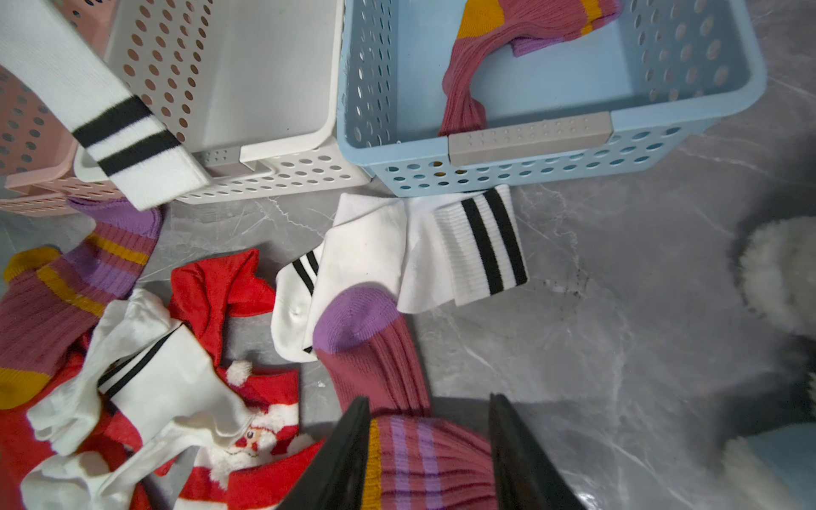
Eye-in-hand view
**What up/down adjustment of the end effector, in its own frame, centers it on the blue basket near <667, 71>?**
Up by 101 mm

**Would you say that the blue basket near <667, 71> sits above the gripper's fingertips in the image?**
Yep

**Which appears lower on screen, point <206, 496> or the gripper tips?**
Point <206, 496>

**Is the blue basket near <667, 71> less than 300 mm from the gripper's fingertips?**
Yep

